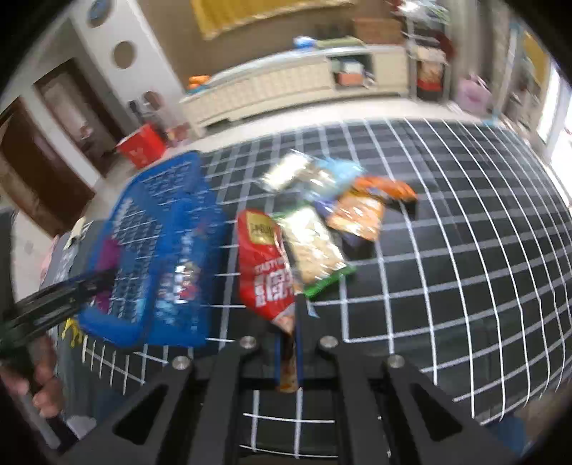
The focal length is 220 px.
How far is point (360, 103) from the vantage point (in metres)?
1.26

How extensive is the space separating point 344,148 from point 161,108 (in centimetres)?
209.1

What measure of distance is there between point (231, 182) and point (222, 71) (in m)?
1.65

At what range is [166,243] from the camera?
19.0 cm

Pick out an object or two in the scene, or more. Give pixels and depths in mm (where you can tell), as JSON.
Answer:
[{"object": "black checked cloth", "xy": [464, 250], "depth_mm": 226}, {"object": "red snack bag", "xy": [264, 268], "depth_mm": 87}, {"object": "long cracker pack", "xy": [314, 247], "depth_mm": 279}, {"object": "blue basket", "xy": [157, 250]}]

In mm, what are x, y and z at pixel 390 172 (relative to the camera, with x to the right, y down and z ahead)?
(174, -118, 327)

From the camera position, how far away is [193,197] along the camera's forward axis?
9.53 inches

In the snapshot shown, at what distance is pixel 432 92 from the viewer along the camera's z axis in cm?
105.8

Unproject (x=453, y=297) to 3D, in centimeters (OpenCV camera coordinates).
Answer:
(20.3, 6.6, 20.5)

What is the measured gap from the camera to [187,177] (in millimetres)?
236

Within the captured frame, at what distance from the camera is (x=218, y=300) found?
290 millimetres

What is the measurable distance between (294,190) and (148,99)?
211.2 centimetres

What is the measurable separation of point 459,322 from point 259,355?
0.816ft

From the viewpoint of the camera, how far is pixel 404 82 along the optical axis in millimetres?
1116

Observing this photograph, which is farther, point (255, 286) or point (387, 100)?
point (387, 100)

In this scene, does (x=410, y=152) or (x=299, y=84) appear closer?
(x=410, y=152)

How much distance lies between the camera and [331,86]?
124.5 centimetres

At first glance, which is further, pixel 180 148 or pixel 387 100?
pixel 180 148
